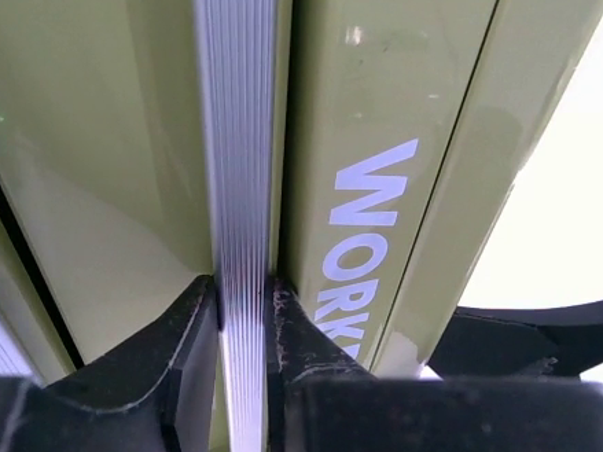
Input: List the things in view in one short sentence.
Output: In view are dark gripper fingers, glossy olive-green panels, ribbed silver strips, white lettering and a bright white area.
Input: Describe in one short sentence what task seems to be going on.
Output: A gripper seems to be grasping a ribbed silver strip on an olive-green panel, perhaps to open it.
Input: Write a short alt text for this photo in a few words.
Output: Black gripper at a ribbed silver strip on glossy green panels
Input: Say the depth of the ribbed silver drawer handle at <236, 168>. Measure in cm. Round it. Reply in plain English.
Output: The distance from the camera to the ribbed silver drawer handle at <236, 168> is 11cm.
